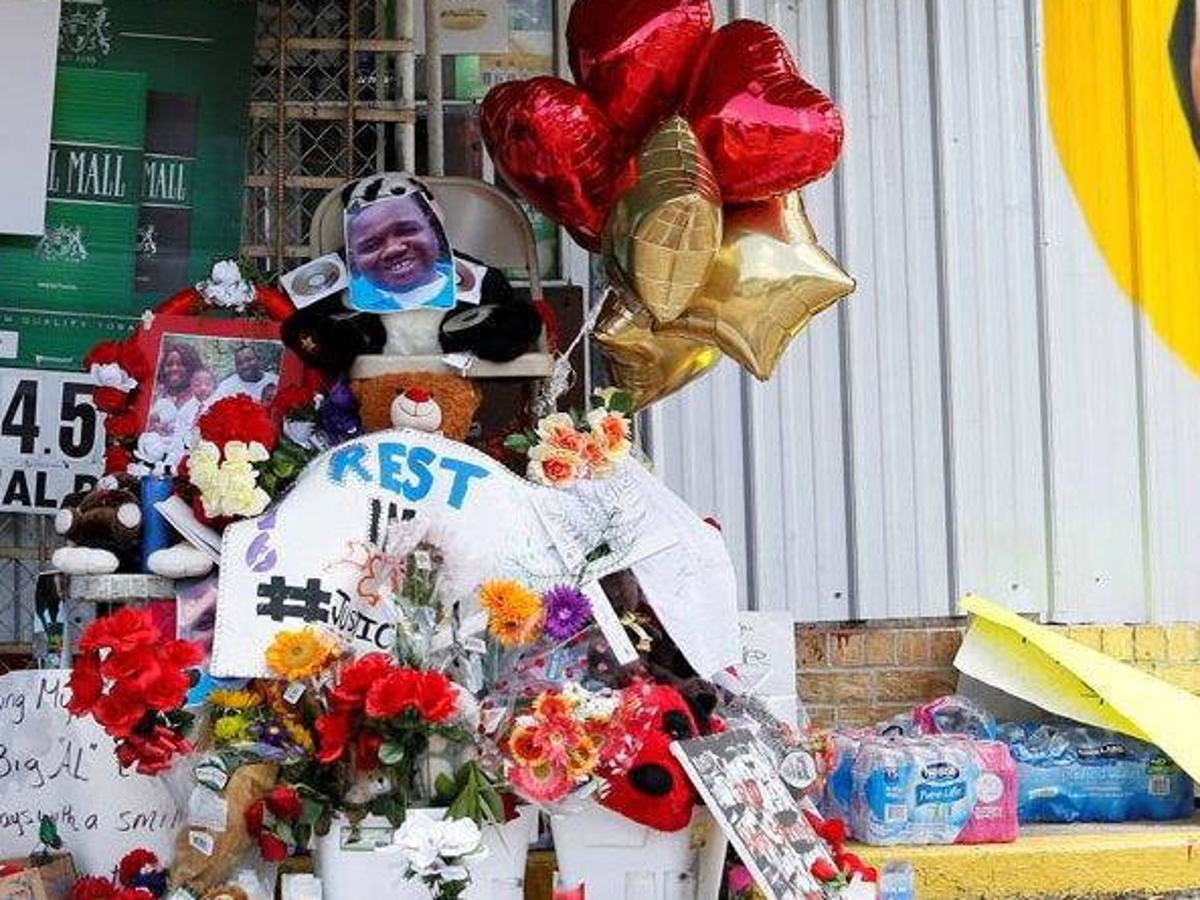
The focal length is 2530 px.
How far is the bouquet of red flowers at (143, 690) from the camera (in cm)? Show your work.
Edge pixels: (139, 606), (140, 774)
True span ≈ 36.5 cm
Apparent span = √((140 - 139)² + (774 - 606)²) = 168 px
Distance from the camera = focal length · true span / apparent span = 2530 · 36.5 / 168 = 549.7 cm
